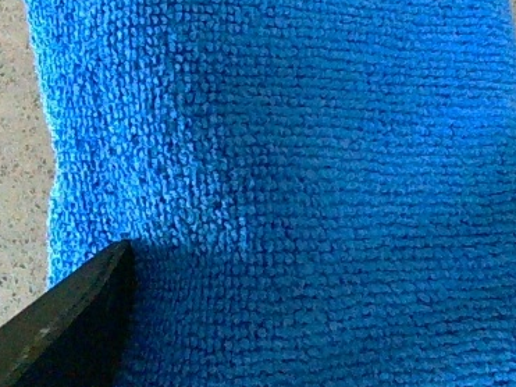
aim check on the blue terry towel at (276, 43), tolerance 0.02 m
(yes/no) No.
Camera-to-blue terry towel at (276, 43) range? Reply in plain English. The scene depth at the blue terry towel at (276, 43) is 0.101 m.
